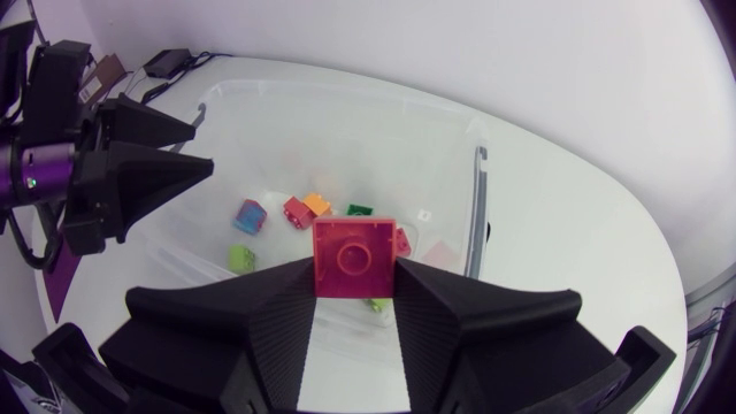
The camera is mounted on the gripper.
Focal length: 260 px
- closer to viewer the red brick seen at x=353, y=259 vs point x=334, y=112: red brick seen at x=353, y=259
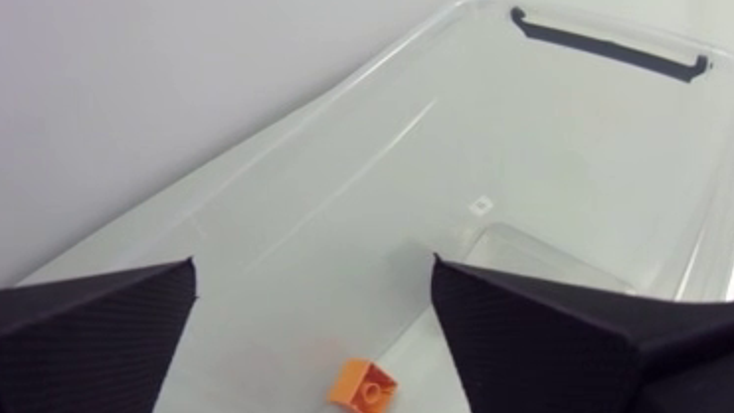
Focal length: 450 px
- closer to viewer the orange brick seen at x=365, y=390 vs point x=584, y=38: point x=584, y=38
